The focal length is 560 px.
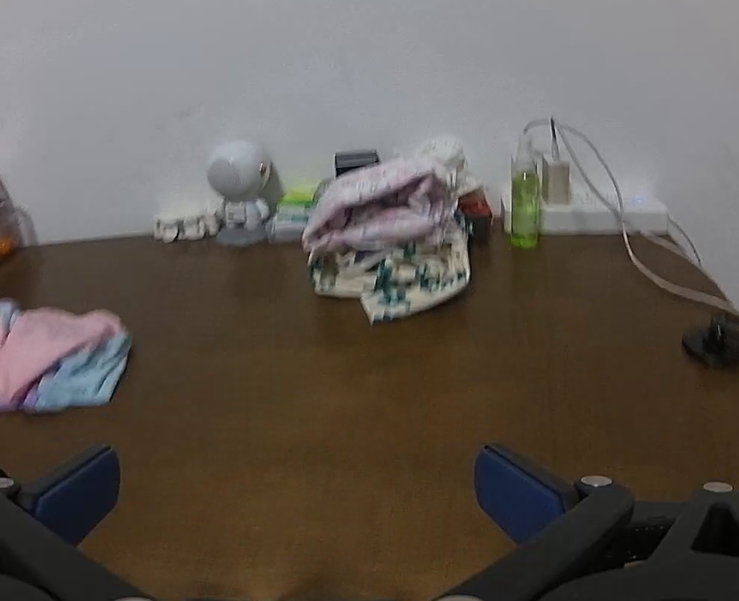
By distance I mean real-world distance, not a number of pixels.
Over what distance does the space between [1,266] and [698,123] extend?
1.052 m

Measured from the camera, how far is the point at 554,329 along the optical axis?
46.6 cm

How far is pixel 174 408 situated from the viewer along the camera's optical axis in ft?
1.332

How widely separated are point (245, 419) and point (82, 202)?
2.008 ft

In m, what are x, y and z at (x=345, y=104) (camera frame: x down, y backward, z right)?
(-0.255, -0.698, -0.027)

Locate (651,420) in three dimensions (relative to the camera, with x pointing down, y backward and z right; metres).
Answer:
(0.081, -0.351, 0.200)

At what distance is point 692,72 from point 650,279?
0.312 metres

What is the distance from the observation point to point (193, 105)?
0.721 metres

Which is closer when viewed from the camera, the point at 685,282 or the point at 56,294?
the point at 685,282

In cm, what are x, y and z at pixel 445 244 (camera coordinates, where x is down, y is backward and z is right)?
(-5.2, -51.9, 7.1)

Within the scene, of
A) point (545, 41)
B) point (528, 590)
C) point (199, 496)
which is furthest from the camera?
point (545, 41)

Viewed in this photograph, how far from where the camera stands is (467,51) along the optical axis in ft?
2.116

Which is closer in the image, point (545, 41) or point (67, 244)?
point (545, 41)

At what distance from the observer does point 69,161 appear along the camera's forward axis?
2.561 ft

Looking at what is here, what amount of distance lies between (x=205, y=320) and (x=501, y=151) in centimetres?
42.8

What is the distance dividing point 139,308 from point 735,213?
0.793m

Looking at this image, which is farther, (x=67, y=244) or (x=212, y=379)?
(x=67, y=244)

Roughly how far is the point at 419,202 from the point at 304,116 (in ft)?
0.935

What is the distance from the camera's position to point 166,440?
0.372 meters

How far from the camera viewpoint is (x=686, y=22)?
22.56 inches

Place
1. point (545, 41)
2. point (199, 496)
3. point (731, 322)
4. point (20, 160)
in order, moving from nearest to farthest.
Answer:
1. point (199, 496)
2. point (731, 322)
3. point (545, 41)
4. point (20, 160)

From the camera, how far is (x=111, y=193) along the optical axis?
79.5 centimetres

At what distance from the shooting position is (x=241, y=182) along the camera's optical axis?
2.261 ft
